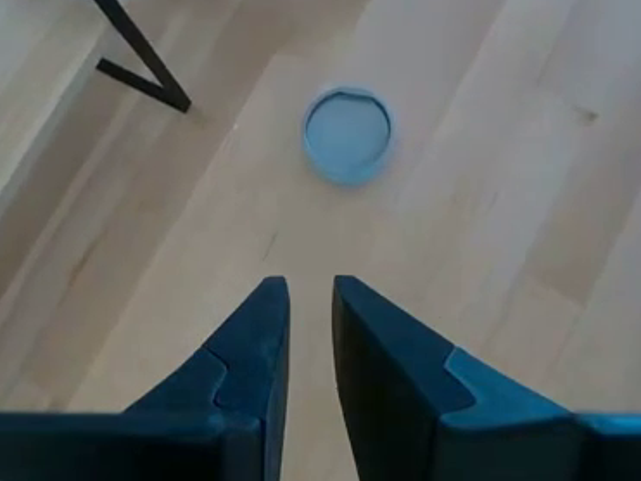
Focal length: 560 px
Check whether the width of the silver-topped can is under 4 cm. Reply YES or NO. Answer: NO.
